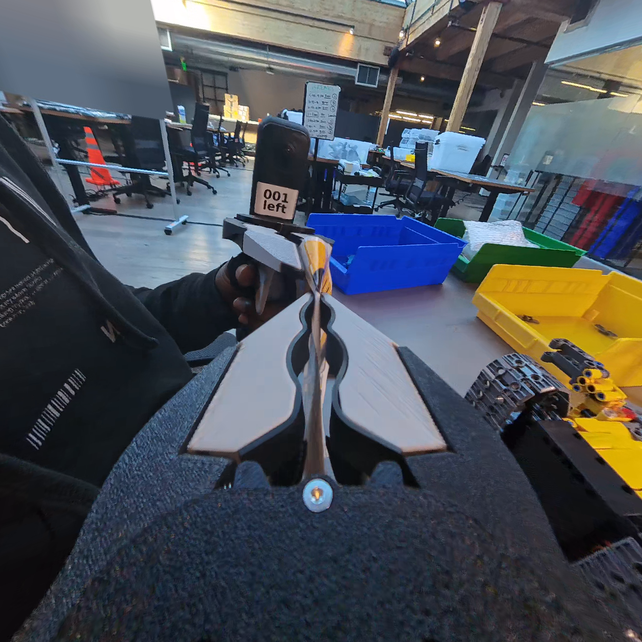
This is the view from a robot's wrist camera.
Operator: Compare the depth of point 27,361 and point 191,230. Which is farther? Answer in JSON.
Robot: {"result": "point 191,230"}
Operator: What's the 3D distance point 27,361 to point 590,72? Give it in m. Answer in JSON.
Robot: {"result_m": 6.621}
Operator: For this image, is the camera closer to point 401,429 or not, when compared with point 129,388? Answer in JSON.
Robot: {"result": true}
Operator: Range to point 364,250? Give it in m. Answer in JSON.
Robot: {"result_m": 0.461}
Operator: Has point 590,72 got more than 9 m of space between it and the camera? Answer in JSON.
Robot: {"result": false}
Operator: What distance is point 558,533 from the camera at? Give it in m. Answer in JSON.
Robot: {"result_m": 0.166}
Operator: Point 558,533 is how far from point 401,429? Give it in m. Answer in JSON.
Robot: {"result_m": 0.190}
Operator: how far is it point 191,230 to point 129,388
Give it in m. Answer in JSON.
Robot: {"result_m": 2.924}
